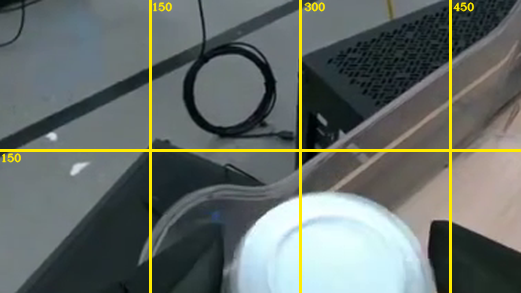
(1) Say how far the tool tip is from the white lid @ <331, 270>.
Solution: 14 millimeters
